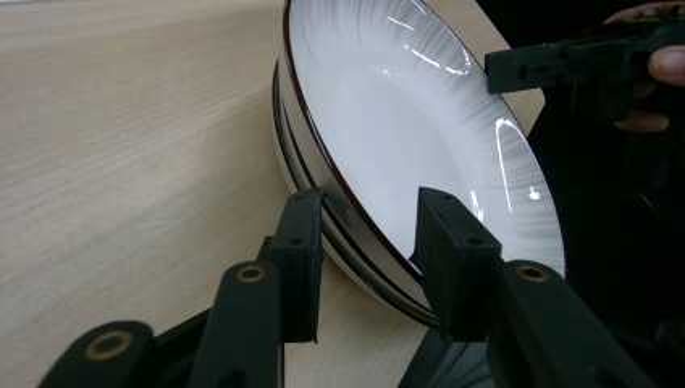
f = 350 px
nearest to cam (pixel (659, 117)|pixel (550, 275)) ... Pixel (550, 275)
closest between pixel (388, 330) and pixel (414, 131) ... Pixel (388, 330)
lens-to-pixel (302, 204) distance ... 9 centimetres
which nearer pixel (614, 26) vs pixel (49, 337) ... Pixel (49, 337)
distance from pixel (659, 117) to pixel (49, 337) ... 32 centimetres
